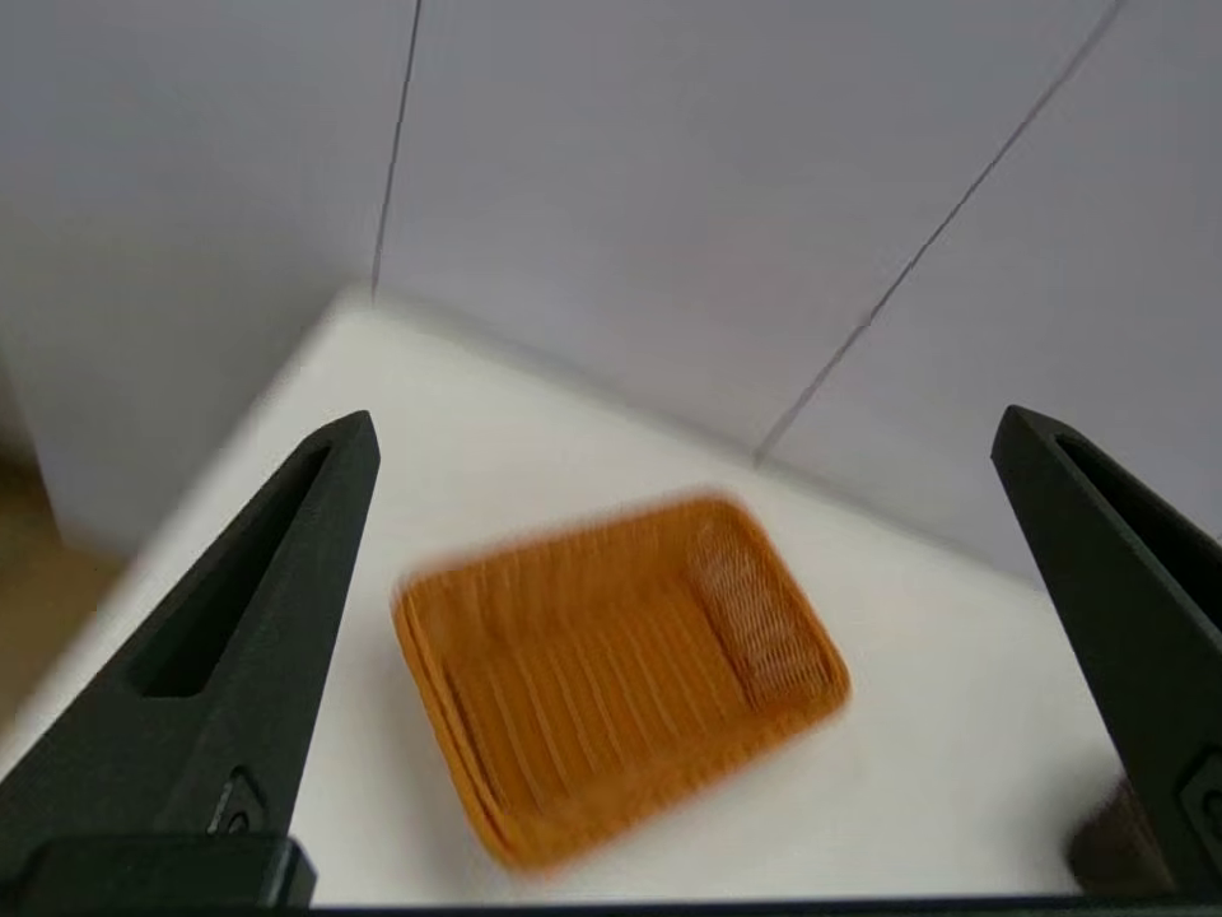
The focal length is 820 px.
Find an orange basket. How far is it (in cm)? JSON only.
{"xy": [623, 660], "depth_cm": 63.1}
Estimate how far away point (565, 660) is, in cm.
61.3
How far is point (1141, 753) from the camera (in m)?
0.091
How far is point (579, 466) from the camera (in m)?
0.736
